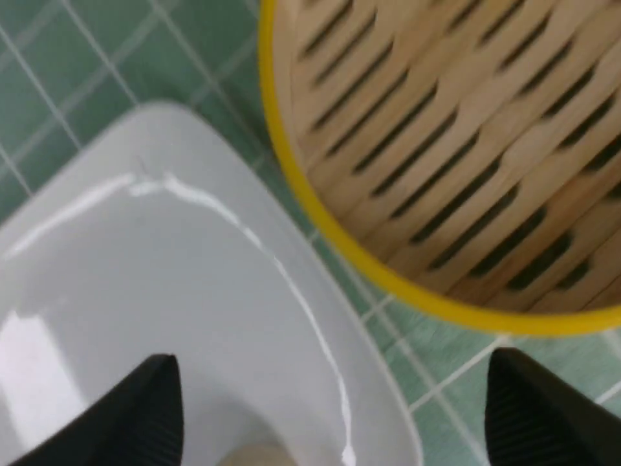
**Question:** So which is further, pixel column 477, row 234 or pixel column 48, row 343?
**Answer:** pixel column 48, row 343

**Question:** What's nearer the camera in this picture, pixel column 605, row 133 or pixel column 129, row 183?
**Answer:** pixel column 605, row 133

**Question:** pixel column 149, row 257 or pixel column 451, row 189 nearer to camera
**Answer:** pixel column 451, row 189

**Question:** If I'm looking through this camera, how far away is pixel column 245, row 390? Use mm.
**Answer:** 301 millimetres

